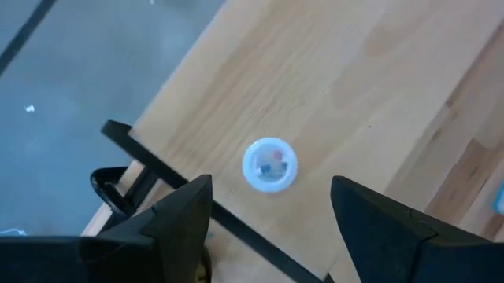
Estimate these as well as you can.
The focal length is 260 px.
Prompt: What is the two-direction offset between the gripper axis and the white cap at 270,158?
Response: 2 mm right; 22 mm down.

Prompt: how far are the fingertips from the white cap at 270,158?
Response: About 88 mm.

